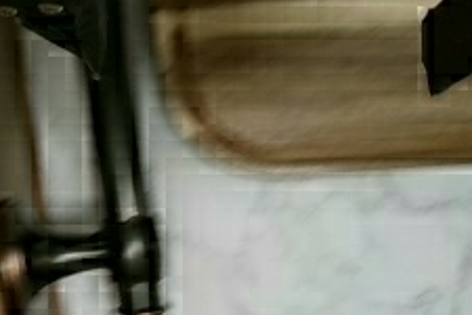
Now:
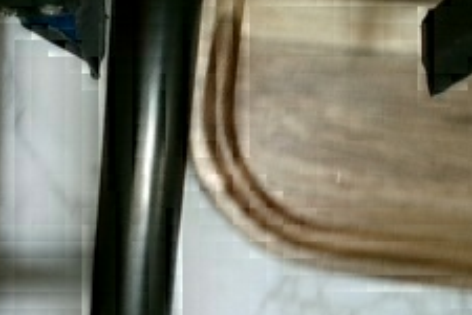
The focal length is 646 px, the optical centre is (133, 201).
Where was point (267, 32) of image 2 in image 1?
[208, 34]
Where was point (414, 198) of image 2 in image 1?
[328, 118]
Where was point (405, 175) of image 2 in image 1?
[319, 104]
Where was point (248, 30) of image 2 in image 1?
[196, 36]
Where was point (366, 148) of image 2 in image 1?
[288, 92]
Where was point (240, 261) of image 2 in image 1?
[229, 189]
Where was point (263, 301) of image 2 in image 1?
[250, 213]
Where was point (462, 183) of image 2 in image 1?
[357, 101]
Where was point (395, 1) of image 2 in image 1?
out of view
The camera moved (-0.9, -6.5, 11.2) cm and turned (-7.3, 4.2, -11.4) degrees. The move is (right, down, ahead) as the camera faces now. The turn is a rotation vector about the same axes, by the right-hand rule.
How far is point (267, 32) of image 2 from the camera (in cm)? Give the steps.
In image 1: (208, 34)
Lens distortion: small
With the camera's turn undone = (208, 34) rotated by (7.3, -4.2, 11.4) degrees = (203, -41)
Parallax in y = -41 - 32 = -73 px
Pixels from centre = -41 - 201 = -242 px
Depth = (focal length * move down - pixels from centre * move ahead) / parallax = (646 * (-6.5) - (-242) * 11.2) / (-73) = (-4199 - (-2710.4)) / (-73) = -1488.6 / (-73) = 20.4 cm
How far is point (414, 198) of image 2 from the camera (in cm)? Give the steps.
In image 1: (328, 118)
Lens distortion: small
With the camera's turn undone = (328, 118) rotated by (7.3, -4.2, 11.4) degrees = (302, 72)
Parallax in y = 72 - 198 = -126 px
Pixels from centre = 72 - 201 = -129 px
Depth = (focal length * move down - pixels from centre * move ahead) / parallax = (646 * (-6.5) - (-129) * 11.2) / (-126) = (-4199 - (-1444.8)) / (-126) = -2754.2 / (-126) = 21.9 cm
